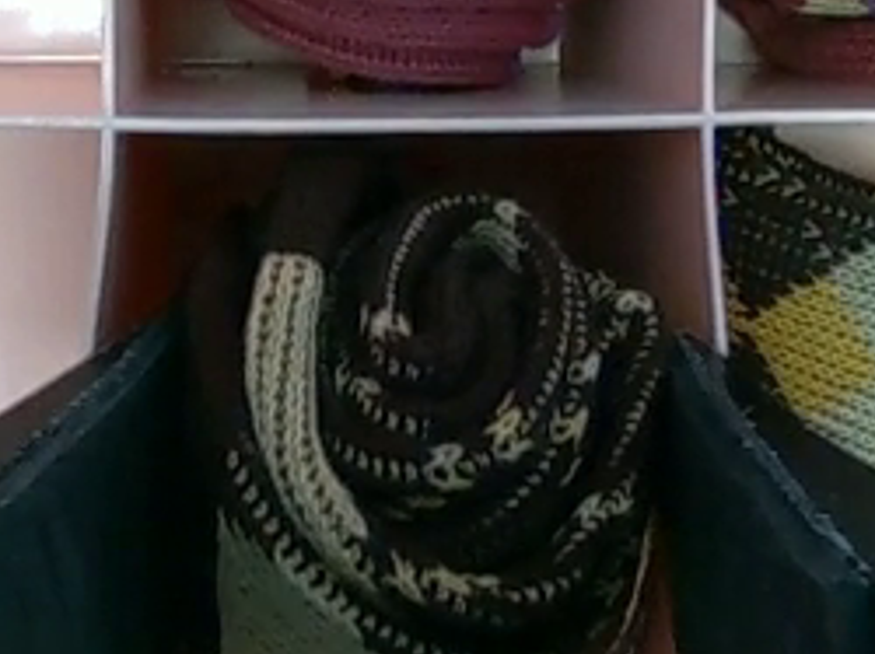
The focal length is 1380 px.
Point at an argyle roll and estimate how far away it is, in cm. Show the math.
Location: (425, 393)
Edge pixels: (206, 519), (647, 535)
Span in pixels = sqrt((647 - 206)**2 + (535 - 519)**2) = 441 px
Real span ~ 4.2 cm
Depth = focal length * real span / span in pixels = 1380 * 4.2 / 441 = 13.1 cm
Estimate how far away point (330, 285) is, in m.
0.129
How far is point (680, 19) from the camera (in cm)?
14.5
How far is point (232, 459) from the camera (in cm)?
12.6
